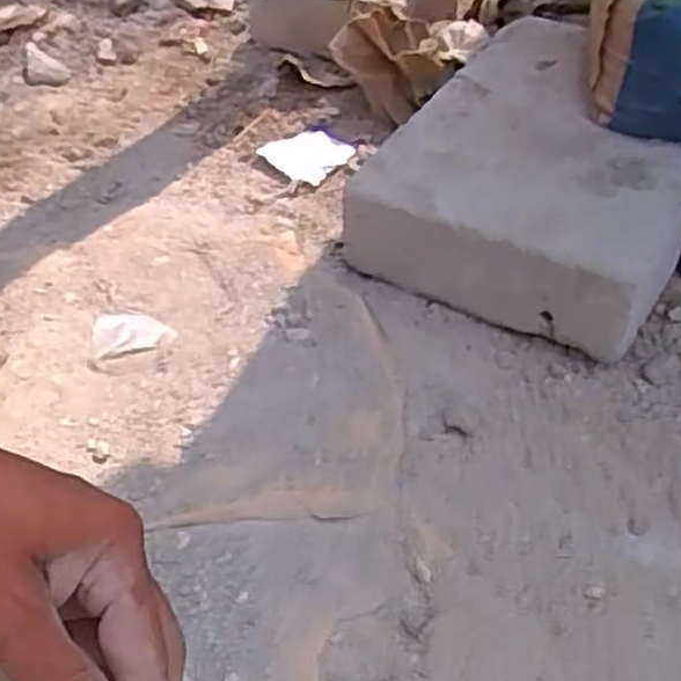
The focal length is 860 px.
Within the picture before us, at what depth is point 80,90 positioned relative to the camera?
2.613 feet

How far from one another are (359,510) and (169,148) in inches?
15.58

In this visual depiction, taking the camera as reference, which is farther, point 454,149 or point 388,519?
point 454,149

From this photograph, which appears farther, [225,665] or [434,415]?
[434,415]

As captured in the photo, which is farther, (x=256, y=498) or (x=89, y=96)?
(x=89, y=96)

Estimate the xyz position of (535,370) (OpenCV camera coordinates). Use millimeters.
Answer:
(122, 19, 547)

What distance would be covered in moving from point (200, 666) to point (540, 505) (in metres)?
0.201

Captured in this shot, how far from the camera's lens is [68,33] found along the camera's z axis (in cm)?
84.9

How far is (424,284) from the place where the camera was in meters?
0.579

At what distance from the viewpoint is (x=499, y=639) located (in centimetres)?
42.8

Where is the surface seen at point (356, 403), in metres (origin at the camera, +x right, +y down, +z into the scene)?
(0.009, 0.038, 0.516)

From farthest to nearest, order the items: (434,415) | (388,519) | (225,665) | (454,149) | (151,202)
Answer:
(151,202)
(454,149)
(434,415)
(388,519)
(225,665)

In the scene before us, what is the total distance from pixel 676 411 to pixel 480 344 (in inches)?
4.83

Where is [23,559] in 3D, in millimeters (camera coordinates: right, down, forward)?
(-95, 66, 251)

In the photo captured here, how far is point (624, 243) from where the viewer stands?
0.501 metres

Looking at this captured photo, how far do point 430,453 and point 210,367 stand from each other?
15.1 centimetres

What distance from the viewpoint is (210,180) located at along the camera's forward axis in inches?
27.47

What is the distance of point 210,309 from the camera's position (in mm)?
581

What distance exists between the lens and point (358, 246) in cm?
58.9

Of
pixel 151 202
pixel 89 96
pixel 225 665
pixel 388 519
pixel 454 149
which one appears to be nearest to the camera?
pixel 225 665

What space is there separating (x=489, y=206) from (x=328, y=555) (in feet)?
0.766

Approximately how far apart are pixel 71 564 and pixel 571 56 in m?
0.542

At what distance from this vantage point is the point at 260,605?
0.441m
